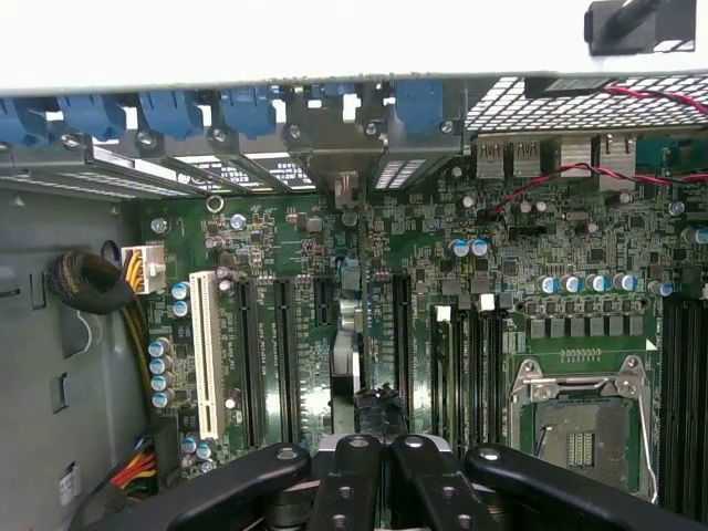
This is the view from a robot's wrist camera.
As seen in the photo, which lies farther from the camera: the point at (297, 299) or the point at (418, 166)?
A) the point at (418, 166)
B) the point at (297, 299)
B
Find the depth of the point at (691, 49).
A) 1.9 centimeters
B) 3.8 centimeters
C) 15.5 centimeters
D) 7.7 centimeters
D
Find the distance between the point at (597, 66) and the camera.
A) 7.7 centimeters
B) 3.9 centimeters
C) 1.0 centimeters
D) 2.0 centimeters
A
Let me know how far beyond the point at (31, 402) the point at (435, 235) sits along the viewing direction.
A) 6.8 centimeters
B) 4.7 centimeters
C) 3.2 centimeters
A
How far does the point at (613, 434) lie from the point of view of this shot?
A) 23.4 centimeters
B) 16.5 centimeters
A
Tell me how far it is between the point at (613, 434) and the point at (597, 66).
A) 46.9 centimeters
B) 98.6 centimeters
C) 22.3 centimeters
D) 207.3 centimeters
C
